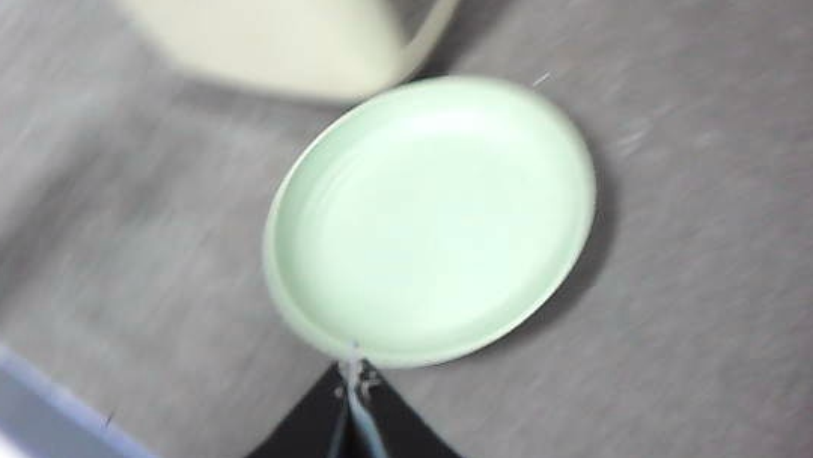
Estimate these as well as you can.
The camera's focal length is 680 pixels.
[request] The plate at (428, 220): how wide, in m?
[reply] 0.199 metres
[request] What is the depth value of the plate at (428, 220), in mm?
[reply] Looks like 421 millimetres.
